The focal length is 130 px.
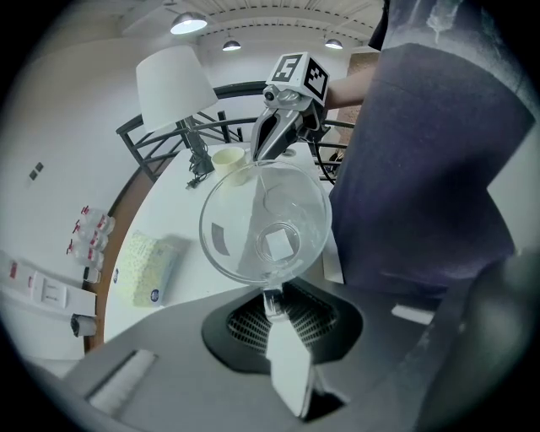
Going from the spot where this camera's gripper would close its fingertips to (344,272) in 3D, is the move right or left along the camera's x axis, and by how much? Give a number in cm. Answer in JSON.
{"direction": "right", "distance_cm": 12.9}

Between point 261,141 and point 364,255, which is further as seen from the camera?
point 261,141

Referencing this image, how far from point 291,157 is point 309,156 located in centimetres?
6.7

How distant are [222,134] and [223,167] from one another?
3540 mm

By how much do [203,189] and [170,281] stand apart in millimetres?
262

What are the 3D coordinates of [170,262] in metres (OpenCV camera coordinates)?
(-0.212, 0.102, 0.212)

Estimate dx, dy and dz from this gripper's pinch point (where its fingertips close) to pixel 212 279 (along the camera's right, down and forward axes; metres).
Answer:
(-0.128, 0.076, 0.109)

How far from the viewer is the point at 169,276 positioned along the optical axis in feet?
0.68

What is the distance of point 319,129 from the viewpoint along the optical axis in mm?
210

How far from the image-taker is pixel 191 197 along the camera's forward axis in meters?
0.34

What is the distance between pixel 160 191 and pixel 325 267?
0.54 m

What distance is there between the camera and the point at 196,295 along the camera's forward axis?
0.20m

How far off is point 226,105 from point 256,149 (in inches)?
150.35

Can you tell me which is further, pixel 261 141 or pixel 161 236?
pixel 161 236

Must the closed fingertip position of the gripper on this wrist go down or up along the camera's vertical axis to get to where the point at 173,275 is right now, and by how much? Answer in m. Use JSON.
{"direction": "down", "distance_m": 0.079}

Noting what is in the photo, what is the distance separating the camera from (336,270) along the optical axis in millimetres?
222

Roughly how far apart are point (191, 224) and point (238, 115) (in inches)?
147.87

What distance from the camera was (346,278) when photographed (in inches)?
8.22

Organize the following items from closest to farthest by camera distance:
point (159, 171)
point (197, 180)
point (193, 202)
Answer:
1. point (193, 202)
2. point (197, 180)
3. point (159, 171)

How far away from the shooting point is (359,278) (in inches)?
6.96

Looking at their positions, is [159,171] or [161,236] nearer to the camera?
[161,236]

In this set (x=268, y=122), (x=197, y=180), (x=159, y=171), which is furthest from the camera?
(x=159, y=171)

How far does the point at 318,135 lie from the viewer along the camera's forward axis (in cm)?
22.5

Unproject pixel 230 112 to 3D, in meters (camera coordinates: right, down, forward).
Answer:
(-1.133, -2.685, 2.773)

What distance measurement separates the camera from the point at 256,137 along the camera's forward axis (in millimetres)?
206

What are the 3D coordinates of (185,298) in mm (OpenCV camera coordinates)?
(-173, 167, 194)

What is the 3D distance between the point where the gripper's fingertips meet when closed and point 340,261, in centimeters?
17.9
